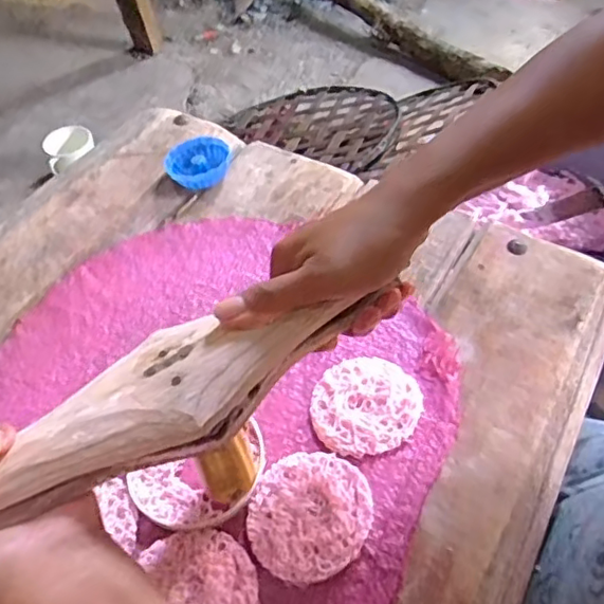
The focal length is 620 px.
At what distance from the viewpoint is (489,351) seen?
0.49m

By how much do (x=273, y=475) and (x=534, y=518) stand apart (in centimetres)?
17.9

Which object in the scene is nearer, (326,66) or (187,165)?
(187,165)

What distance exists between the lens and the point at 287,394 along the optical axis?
480 millimetres

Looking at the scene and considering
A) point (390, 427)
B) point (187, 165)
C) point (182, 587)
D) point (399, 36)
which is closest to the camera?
point (182, 587)

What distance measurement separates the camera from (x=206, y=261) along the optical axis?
0.55m

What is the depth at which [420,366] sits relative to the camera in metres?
0.48

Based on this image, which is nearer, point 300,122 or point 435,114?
point 435,114

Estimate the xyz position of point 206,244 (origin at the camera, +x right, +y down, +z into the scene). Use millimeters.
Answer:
(-83, -52, 566)

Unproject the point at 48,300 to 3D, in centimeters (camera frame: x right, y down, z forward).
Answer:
(-20.2, -0.3, 52.9)

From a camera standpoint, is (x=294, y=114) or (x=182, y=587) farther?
(x=294, y=114)

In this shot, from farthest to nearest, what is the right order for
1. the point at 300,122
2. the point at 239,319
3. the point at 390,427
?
the point at 300,122
the point at 390,427
the point at 239,319

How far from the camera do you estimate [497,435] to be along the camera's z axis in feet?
1.46

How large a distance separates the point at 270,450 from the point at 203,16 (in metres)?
1.27

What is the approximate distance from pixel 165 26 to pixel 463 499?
1.33m

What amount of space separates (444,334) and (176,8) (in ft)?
4.19

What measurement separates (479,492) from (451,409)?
0.06 meters

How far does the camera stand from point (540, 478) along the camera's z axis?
43.3 centimetres

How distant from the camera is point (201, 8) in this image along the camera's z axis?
4.801ft

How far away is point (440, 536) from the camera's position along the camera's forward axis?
411 millimetres

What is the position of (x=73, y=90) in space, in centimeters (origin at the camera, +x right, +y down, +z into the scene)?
(-45.4, -42.6, 127.1)

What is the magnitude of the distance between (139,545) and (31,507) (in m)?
0.11

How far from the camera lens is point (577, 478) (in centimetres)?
49.9
